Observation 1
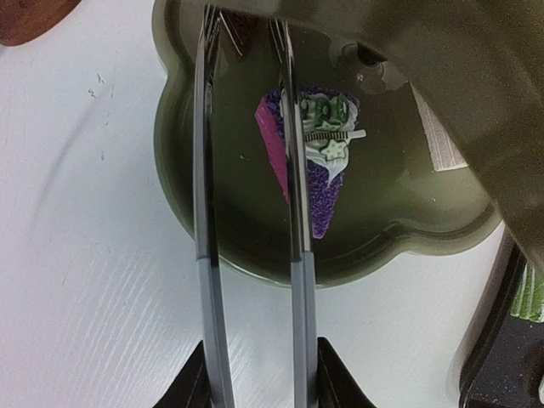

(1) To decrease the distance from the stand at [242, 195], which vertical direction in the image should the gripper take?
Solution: up
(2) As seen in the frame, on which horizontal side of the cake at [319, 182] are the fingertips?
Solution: left
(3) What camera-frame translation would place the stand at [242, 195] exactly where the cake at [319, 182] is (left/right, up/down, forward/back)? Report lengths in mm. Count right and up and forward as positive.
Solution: 36, 6, -17
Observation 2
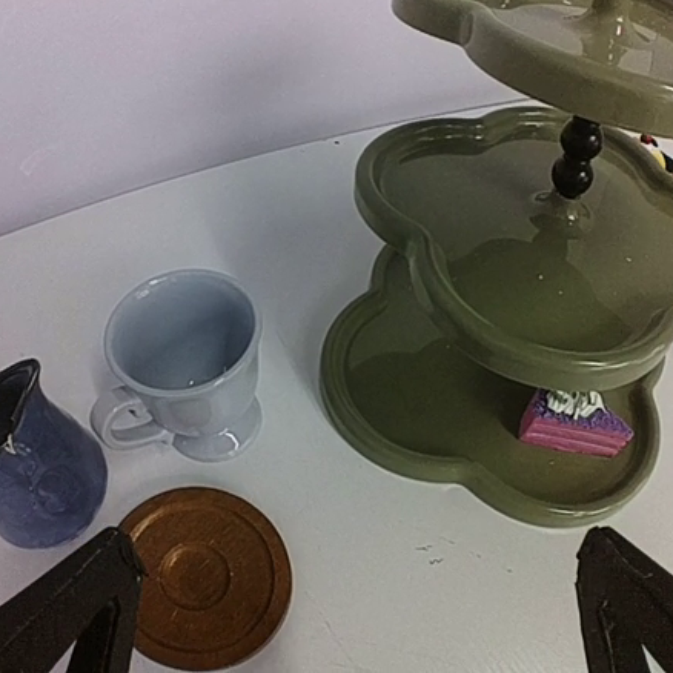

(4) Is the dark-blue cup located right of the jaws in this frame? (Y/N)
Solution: N
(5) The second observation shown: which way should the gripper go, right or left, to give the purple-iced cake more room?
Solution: left
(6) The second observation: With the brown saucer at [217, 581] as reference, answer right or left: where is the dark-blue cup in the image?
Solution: left
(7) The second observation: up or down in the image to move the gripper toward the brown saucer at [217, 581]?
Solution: down
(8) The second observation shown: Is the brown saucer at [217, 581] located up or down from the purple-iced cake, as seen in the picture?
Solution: down
